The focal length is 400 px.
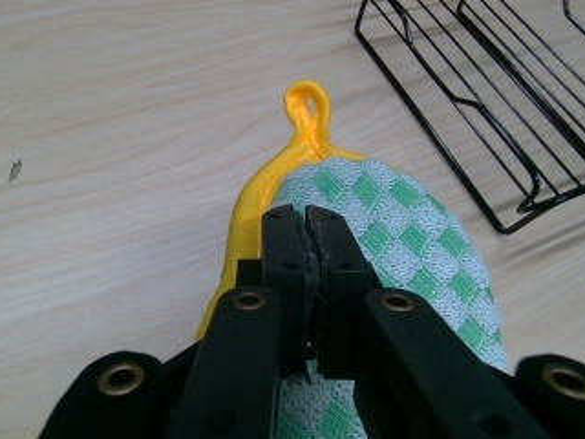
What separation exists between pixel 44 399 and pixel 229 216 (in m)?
0.128

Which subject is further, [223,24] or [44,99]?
[223,24]

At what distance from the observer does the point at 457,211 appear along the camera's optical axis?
0.852 ft

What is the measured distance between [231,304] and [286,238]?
1.04 inches

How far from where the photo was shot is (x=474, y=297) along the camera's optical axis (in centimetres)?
12.1

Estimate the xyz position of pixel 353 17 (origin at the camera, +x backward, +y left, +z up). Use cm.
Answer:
(-33.6, -5.1, 17.0)

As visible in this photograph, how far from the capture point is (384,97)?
0.297 metres

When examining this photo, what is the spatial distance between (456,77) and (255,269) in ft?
0.968

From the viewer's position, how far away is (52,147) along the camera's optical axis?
23.3 centimetres

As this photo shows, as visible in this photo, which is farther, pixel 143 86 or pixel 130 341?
pixel 143 86

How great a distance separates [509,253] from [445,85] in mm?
140

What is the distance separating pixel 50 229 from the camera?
209mm

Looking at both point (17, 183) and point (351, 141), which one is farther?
point (351, 141)

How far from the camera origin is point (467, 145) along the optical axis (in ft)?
0.941

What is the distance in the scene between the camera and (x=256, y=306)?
71 millimetres

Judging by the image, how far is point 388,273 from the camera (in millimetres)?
119

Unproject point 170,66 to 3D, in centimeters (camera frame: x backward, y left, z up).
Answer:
(-27.8, 8.8, 11.0)

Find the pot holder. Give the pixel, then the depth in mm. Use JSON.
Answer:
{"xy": [408, 238], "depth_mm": 129}
